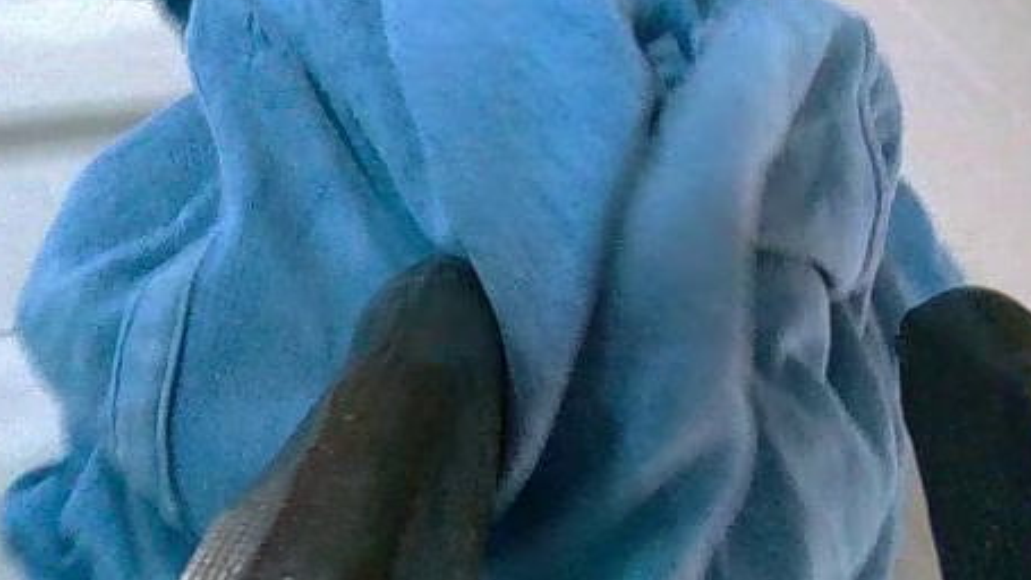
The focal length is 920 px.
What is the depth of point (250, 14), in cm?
12.1
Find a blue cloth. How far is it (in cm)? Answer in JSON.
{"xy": [524, 84], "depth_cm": 10.2}
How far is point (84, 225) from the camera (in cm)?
13.0
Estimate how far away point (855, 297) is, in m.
0.124
